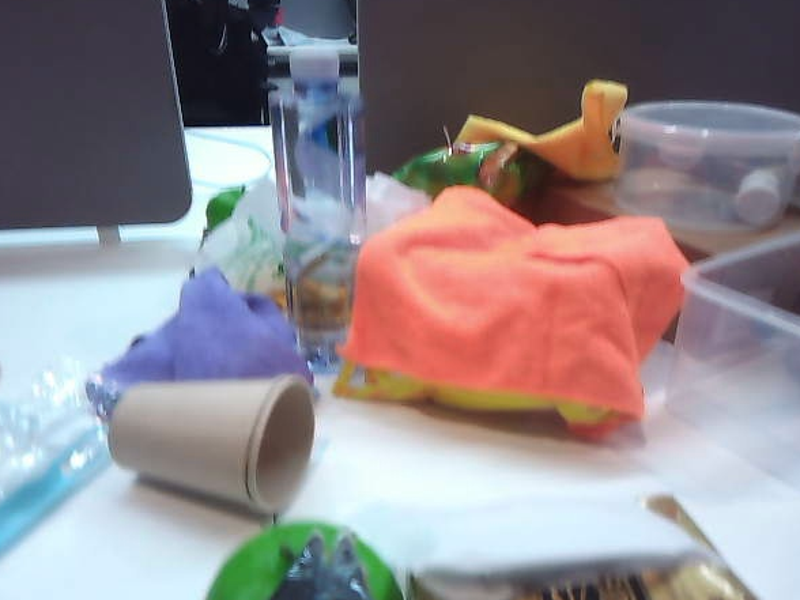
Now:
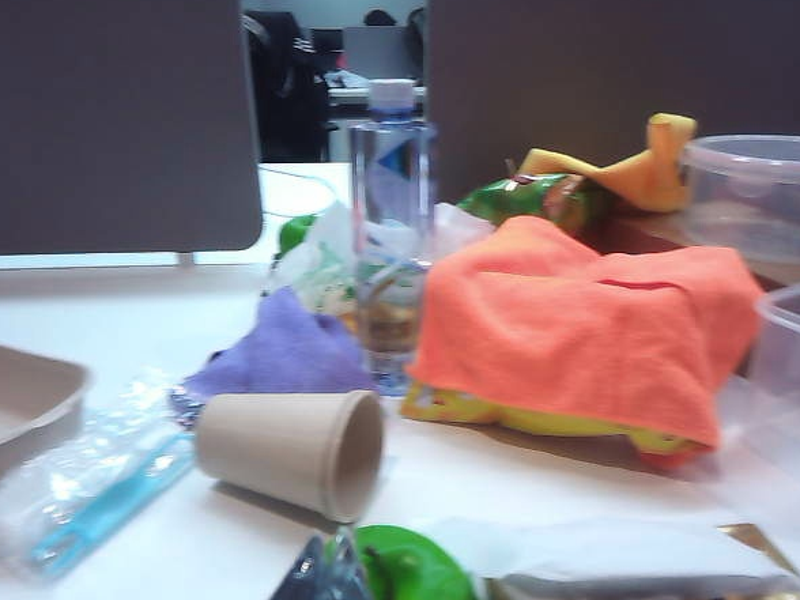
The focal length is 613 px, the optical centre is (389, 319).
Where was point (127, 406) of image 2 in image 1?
[38, 399]
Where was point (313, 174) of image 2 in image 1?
[249, 140]
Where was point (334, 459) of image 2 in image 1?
[256, 449]
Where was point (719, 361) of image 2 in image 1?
[644, 333]
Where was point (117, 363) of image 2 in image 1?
[34, 350]
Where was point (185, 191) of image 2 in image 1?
[105, 162]
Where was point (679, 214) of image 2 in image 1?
[612, 182]
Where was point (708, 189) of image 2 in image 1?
[640, 157]
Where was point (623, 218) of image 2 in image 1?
[558, 187]
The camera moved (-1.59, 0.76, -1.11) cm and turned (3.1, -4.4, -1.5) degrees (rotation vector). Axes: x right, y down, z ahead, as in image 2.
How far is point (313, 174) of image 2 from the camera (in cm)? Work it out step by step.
In image 1: (249, 140)
Lens distortion: small
Without the rotation = (249, 140) rotated by (-3.1, 4.4, 1.5) degrees = (304, 175)
Shift in x = 304 − 313 = -9 px, too small to triangulate
Estimated depth ≈ 111.1 cm
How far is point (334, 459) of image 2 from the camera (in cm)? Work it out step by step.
In image 1: (256, 449)
Lens distortion: small
Without the rotation = (256, 449) rotated by (-3.1, 4.4, 1.5) degrees = (299, 479)
Shift in x = 299 − 334 = -35 px
Pixels from centre = 299 − 389 = -90 px
Depth = (focal length × move right − pixels from centre × move ahead) ÷ shift = (613 × (-1.59) − (-90) × (-1.11)) ÷ (-35) = (-974.67 − 99.9) ÷ (-35) = -1074.57 ÷ (-35) = 30.7 cm
